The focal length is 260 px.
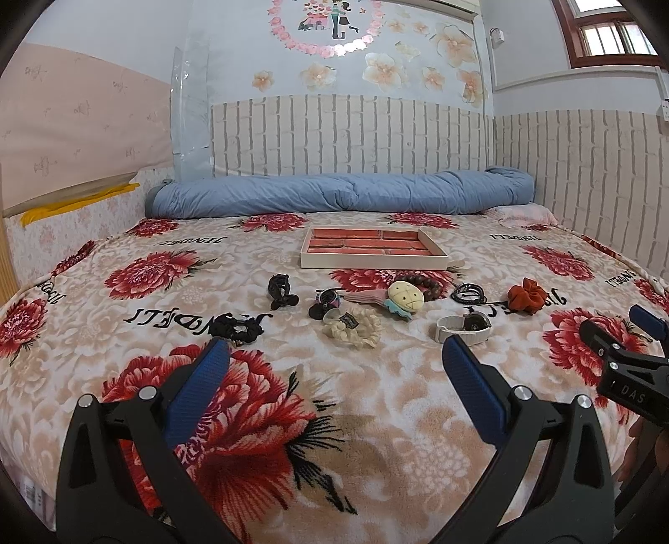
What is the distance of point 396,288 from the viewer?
39.8cm

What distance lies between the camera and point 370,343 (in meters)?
0.321

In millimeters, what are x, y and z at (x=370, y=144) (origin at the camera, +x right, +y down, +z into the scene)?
(210, -718, 1395)

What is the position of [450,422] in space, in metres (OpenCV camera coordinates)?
(0.111, 0.150, 0.198)

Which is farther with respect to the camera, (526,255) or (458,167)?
(458,167)

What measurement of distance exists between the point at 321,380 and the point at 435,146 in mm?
1584

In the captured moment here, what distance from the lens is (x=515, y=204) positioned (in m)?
1.048

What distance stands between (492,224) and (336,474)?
3.773 feet

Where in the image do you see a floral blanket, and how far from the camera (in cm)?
[376,397], 23.9 cm

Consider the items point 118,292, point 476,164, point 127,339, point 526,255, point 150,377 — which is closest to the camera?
point 150,377

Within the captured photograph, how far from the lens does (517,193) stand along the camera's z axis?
3.372 ft

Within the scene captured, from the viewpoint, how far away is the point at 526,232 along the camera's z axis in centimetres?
89.5

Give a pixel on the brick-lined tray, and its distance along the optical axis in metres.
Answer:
(373, 263), 0.554 metres

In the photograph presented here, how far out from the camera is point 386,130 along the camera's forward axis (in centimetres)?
136.5

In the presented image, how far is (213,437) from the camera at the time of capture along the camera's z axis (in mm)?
177

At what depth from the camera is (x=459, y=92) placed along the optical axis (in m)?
1.261

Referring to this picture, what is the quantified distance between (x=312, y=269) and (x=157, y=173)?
115.6 cm

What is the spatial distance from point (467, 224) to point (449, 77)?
42.88 inches

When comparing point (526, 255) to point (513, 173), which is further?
point (513, 173)

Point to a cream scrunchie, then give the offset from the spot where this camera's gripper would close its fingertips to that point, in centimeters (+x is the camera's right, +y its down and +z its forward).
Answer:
[353, 328], offset (2.7, 5.1, 22.0)
